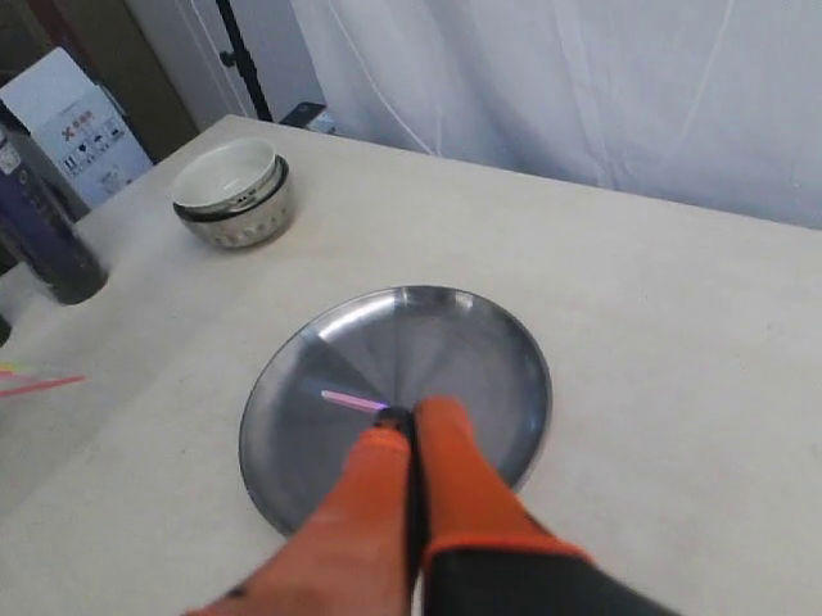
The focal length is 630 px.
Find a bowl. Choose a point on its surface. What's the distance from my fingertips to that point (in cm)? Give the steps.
Where the fingertips would meet: pixel (416, 459), depth ≈ 12.0 cm
Bowl: pixel (233, 176), depth ≈ 73.9 cm
Ahead = object depth − fingertip depth = 73.9 − 12.0 = 61.9 cm
Right of the fingertips ≈ -20.6 cm
Down from the fingertips ≈ -15.7 cm
Total distance = √(ahead² + right² + down²) = √(61.9² + (-20.6)² + (-15.7)²) = 67.1 cm
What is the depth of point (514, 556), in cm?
6.9
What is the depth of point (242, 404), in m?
0.577
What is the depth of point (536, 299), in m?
0.589
